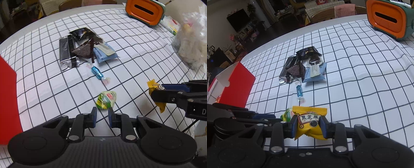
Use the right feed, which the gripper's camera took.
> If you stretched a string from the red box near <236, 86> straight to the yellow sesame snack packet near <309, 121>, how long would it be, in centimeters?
About 32.6 cm apart.
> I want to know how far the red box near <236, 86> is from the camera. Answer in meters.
Around 0.327 m.
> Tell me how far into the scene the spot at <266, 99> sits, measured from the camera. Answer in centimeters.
It's about 32.8 cm away.
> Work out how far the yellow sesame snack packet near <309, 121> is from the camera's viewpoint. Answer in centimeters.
The yellow sesame snack packet near <309, 121> sits about 13.6 cm away.
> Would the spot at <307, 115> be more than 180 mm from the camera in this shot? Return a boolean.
false
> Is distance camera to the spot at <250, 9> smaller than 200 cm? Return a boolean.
false
